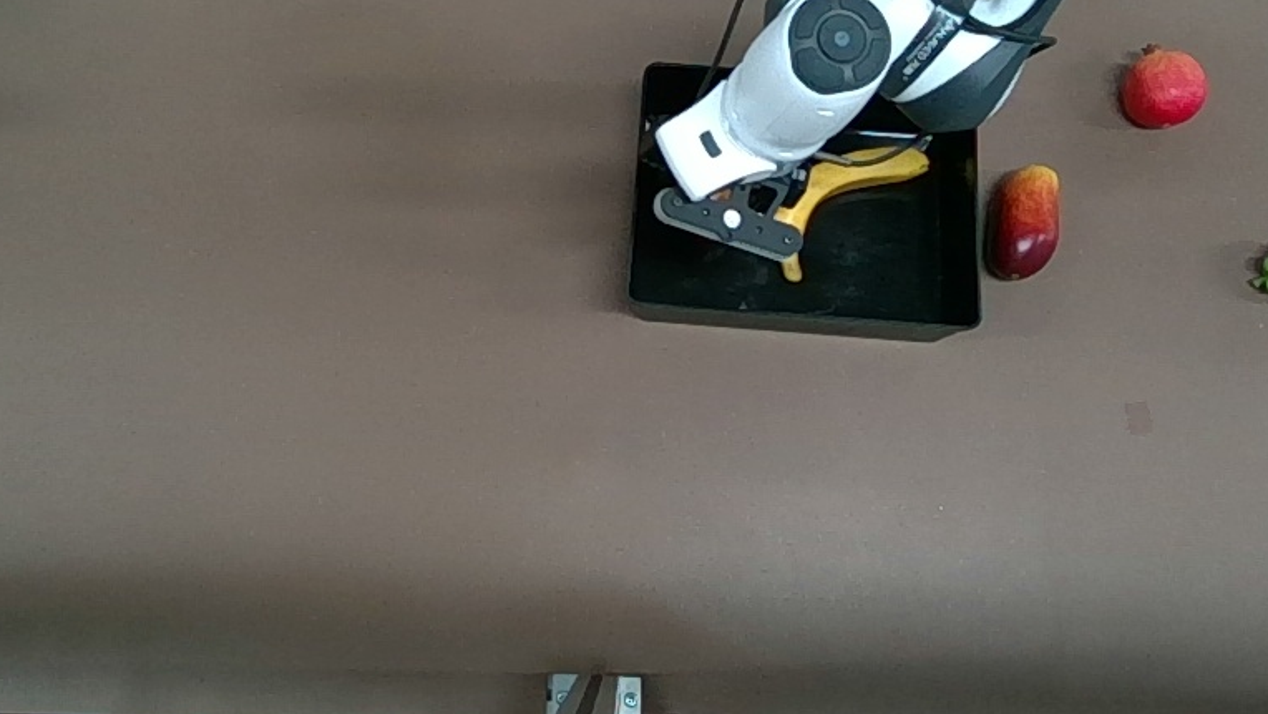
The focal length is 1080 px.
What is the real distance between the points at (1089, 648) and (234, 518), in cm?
79.5
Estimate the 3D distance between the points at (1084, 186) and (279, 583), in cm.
88.5
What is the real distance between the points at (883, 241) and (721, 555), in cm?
35.1
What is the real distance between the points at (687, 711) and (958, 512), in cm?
31.0
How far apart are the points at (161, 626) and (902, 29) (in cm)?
82.6
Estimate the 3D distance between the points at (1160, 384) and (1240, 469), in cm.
10.2
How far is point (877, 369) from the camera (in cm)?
106.1
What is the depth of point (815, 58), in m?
0.698
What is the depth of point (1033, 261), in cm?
104.5
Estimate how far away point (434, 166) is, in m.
1.130
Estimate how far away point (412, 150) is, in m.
1.138
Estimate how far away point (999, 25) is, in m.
0.748
